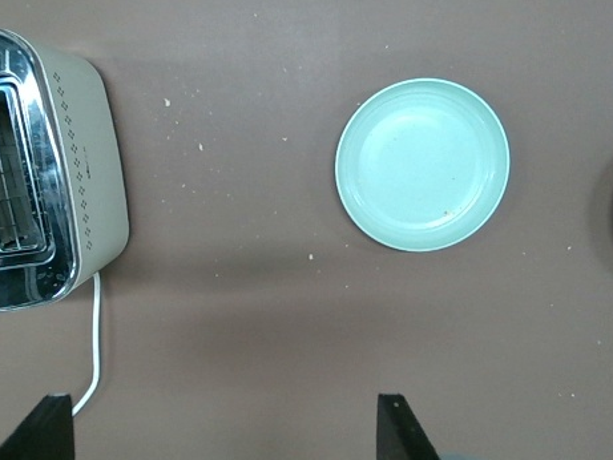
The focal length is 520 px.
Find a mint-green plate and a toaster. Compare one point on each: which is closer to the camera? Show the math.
Mint-green plate: at (420, 165), depth ~ 60.2 cm
Toaster: at (84, 185), depth ~ 48.9 cm
Depths: 48.9 < 60.2
Answer: toaster
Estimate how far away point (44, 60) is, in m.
0.448
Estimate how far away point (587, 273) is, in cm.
62.2
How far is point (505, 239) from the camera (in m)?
0.619
